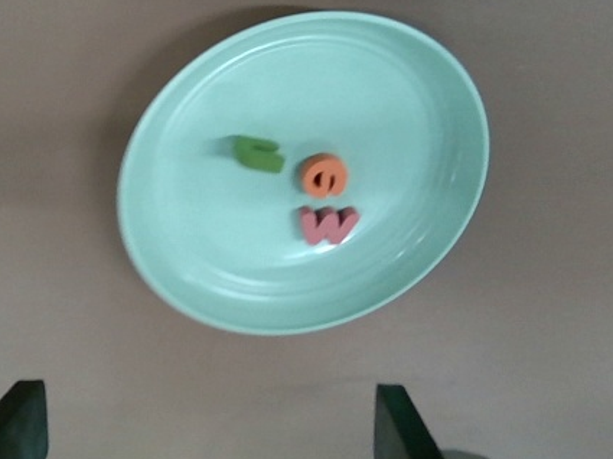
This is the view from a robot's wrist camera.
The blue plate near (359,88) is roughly 19.5 centimeters across.
